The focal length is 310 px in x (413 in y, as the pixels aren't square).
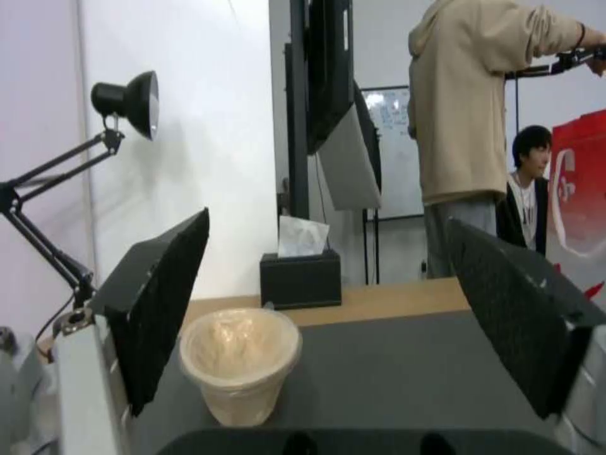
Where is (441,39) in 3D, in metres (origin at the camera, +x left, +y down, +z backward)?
(-0.584, -0.593, -1.292)

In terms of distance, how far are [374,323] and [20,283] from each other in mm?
856

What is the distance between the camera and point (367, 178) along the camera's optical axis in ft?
6.283

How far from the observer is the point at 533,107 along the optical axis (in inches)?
117.94

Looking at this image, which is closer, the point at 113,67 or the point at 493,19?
the point at 113,67

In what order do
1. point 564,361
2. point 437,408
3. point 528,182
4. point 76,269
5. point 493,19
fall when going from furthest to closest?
point 528,182 → point 493,19 → point 76,269 → point 437,408 → point 564,361

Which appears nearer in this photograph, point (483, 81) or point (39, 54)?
point (39, 54)

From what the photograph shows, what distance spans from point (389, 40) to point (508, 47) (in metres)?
2.002

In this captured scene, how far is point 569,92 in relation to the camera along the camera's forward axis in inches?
117.63

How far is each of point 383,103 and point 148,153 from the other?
2413 mm

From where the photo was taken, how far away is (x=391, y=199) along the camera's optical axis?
2909mm

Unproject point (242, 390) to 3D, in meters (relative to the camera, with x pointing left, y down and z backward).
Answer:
(0.063, 0.127, -0.317)

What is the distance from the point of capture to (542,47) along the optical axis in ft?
3.724

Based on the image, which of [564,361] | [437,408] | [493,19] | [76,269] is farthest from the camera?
[493,19]

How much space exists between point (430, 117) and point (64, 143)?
1.357 meters

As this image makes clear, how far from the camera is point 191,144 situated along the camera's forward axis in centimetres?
88.5

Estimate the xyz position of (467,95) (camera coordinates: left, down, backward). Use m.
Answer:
(-0.675, -0.405, -1.259)

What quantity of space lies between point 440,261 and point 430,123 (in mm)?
489

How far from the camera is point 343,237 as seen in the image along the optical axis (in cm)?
308.8

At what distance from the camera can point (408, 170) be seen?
9.484ft

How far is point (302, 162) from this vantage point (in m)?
1.094

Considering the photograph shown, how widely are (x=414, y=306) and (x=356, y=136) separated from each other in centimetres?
125.7

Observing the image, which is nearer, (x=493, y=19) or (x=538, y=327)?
(x=538, y=327)
